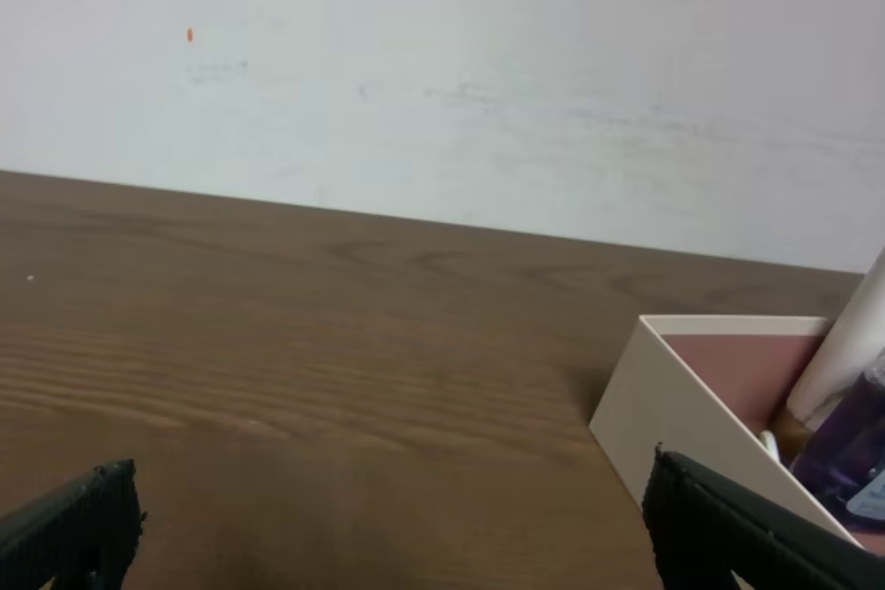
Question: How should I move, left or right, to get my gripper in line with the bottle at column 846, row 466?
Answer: right

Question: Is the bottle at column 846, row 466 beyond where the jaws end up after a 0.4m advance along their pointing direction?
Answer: no

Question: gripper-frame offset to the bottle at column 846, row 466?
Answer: 0.257m right / 0.140m down / 0.150m forward

